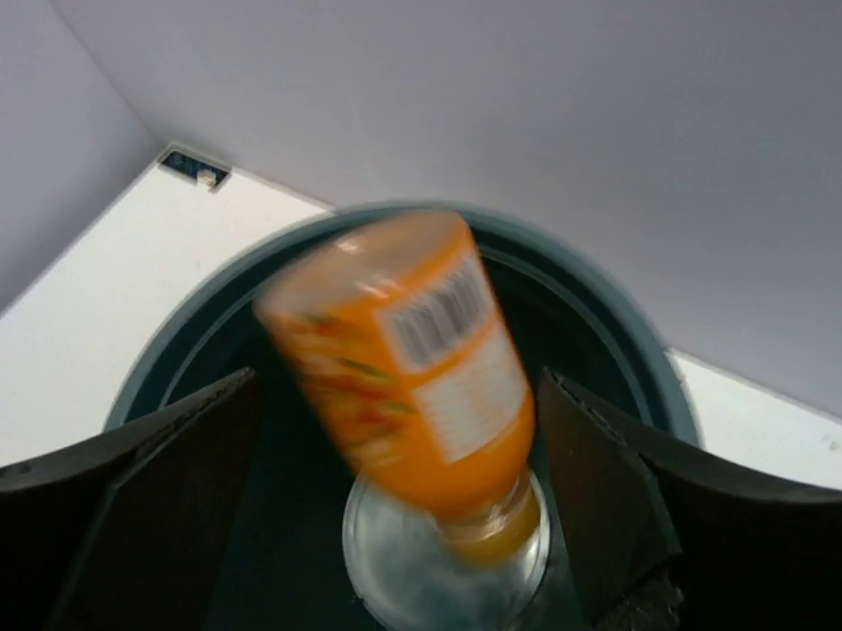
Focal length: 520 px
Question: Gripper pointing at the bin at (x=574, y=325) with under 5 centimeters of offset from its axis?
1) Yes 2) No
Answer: 2

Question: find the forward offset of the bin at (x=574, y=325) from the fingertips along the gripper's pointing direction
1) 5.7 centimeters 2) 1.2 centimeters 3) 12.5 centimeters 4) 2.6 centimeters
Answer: 1

